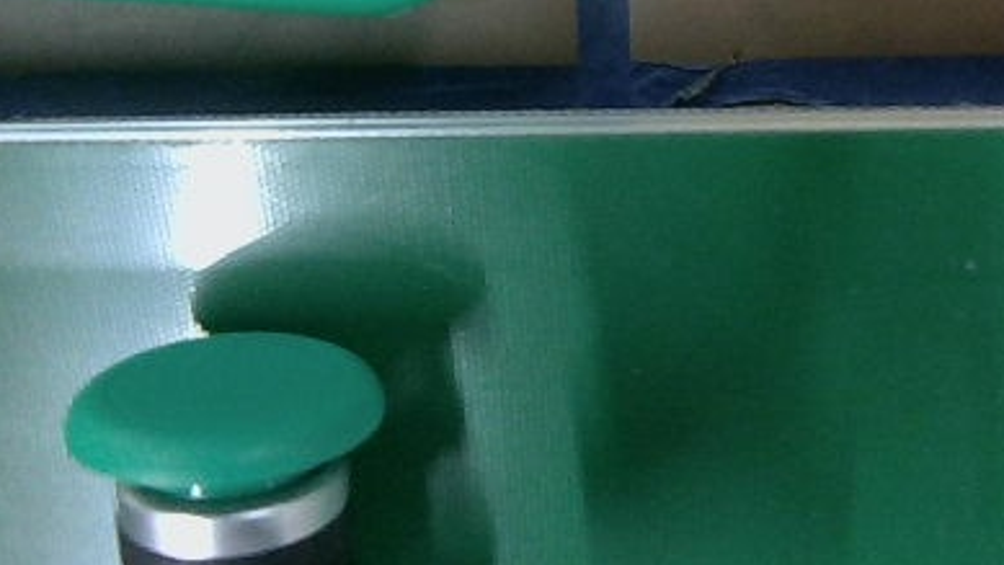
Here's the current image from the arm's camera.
Prompt: I'd like the distance from the camera to the green button at pixel x=233, y=414.
Response: approx. 15.6 cm

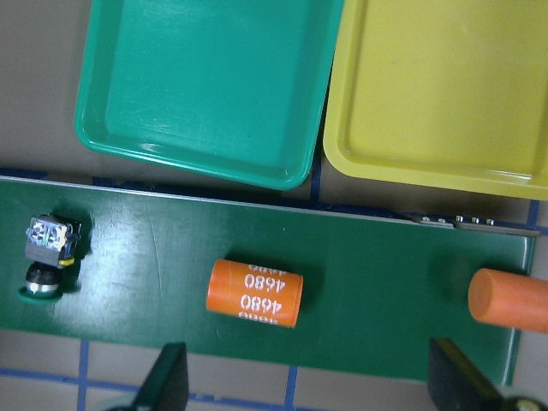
Prompt: I'd like the distance from the camera to the yellow tray at pixel x=437, y=104.
Response: approx. 41.8 cm

